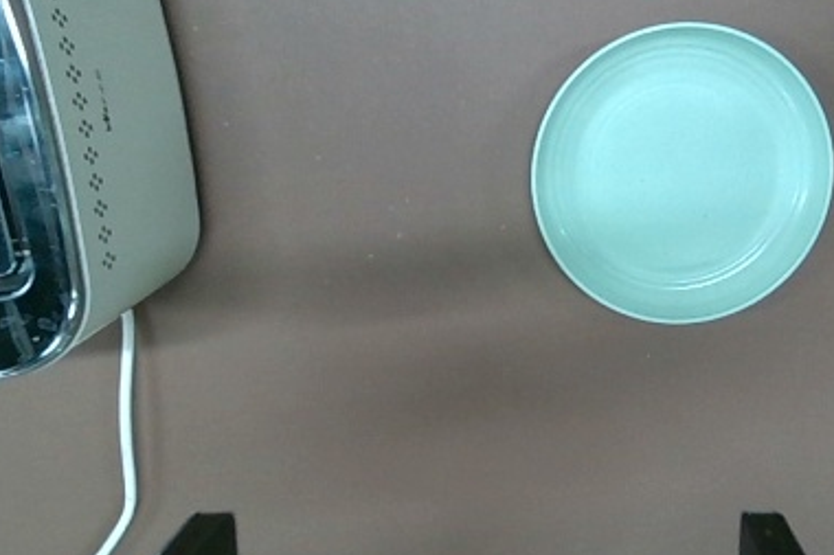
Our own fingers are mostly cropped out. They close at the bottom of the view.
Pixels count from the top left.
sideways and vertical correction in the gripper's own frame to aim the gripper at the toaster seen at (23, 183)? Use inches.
The gripper should go 8.8 in left and 2.2 in up.
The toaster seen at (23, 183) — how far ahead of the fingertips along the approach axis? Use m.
The toaster seen at (23, 183): 0.220 m.
